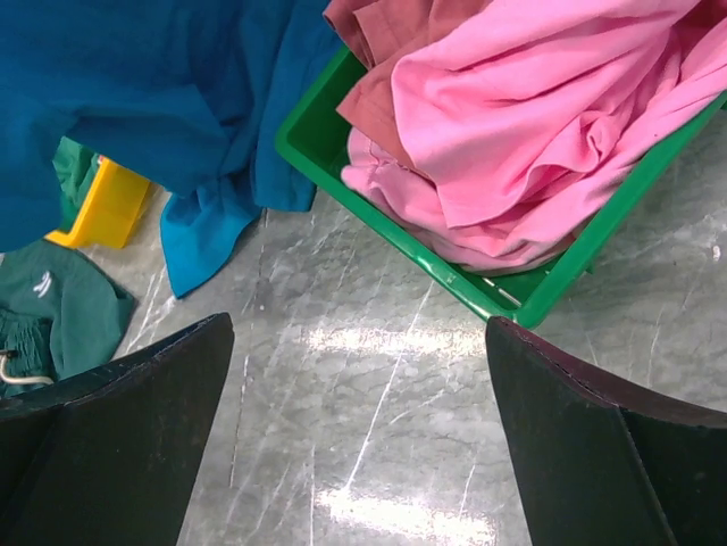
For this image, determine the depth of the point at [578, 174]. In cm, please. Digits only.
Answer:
24.8
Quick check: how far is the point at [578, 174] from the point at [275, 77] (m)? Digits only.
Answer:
0.274
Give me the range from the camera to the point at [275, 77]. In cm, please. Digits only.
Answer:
39.3
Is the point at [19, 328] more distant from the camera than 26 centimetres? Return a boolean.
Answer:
true
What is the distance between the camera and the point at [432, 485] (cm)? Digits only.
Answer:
29.0
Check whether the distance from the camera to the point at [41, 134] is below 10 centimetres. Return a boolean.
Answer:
false
